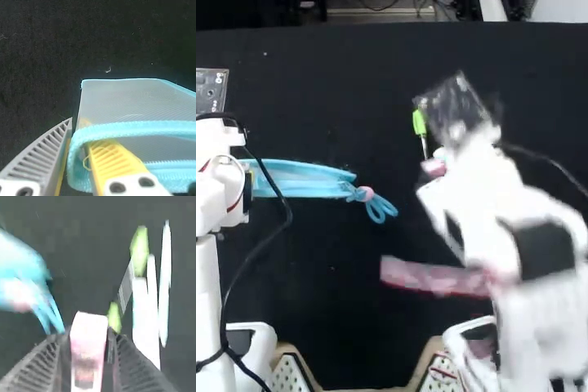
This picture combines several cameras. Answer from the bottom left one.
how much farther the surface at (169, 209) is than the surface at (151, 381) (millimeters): 270
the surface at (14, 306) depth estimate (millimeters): 296
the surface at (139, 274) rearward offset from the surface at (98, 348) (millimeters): 212
